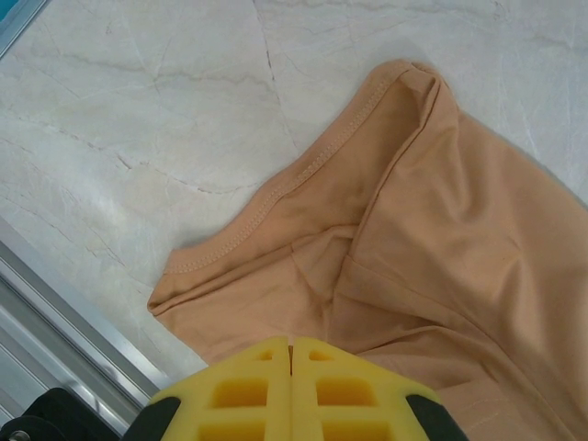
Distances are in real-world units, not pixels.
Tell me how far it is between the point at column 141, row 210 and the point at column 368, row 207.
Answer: ~13.5 cm
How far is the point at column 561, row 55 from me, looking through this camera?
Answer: ~19.9 cm
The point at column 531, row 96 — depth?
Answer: ~20.0 cm
